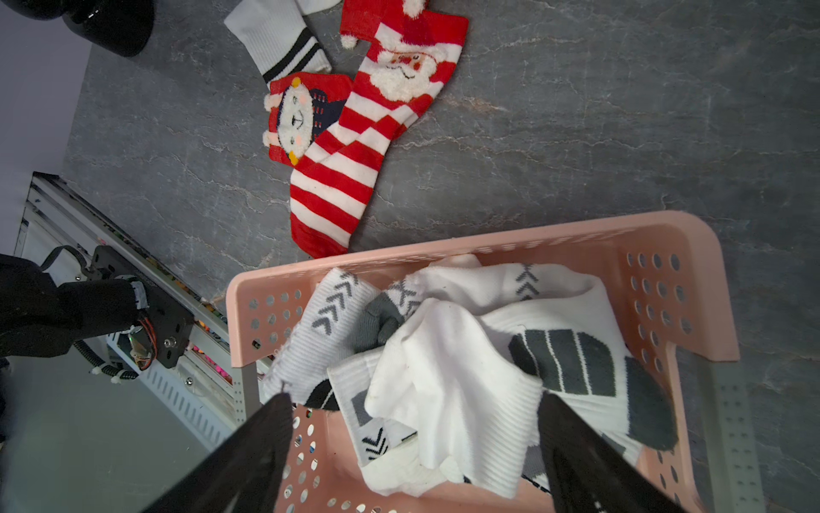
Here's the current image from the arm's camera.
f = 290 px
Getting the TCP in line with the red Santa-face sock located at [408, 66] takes 5 mm to the left and 108 mm up.
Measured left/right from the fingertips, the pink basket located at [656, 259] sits 135 mm to the right.
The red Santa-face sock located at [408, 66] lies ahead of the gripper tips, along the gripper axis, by 223 mm.
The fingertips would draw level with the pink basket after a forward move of 79 mm.
